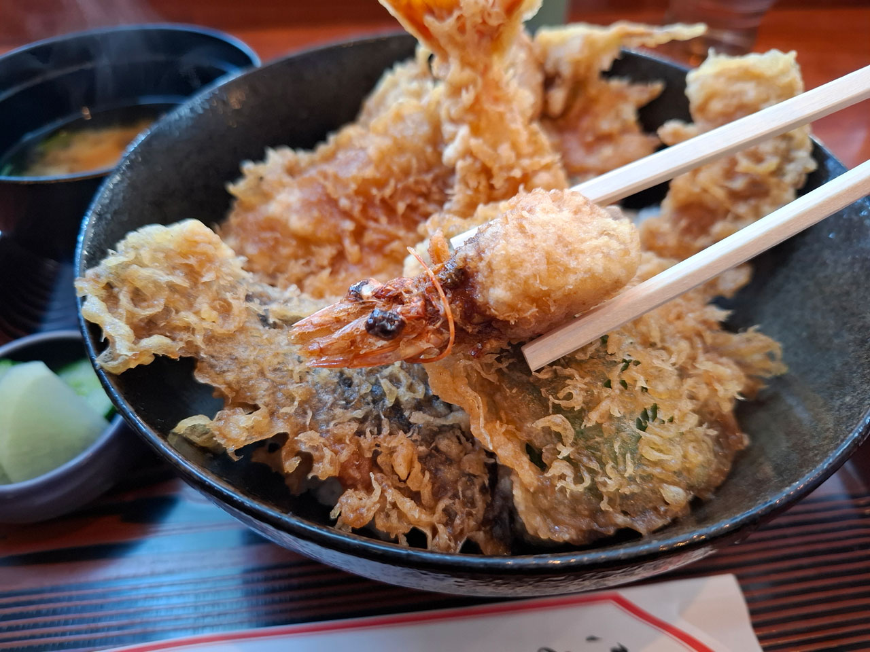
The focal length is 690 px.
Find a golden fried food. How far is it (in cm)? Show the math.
Position in the image: (292, 397)
Opposite edges: (108, 258), (501, 540)
Span in the image = √((501 − 108)² + (540 − 258)²) = 484 px
Actual span ≈ 10.5 cm
Depth = focal length × actual span ÷ span in the image = 690 × 10.5 ÷ 484 = 15.0 cm
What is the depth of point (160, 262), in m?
0.152
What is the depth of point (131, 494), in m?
0.178
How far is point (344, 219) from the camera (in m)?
0.199
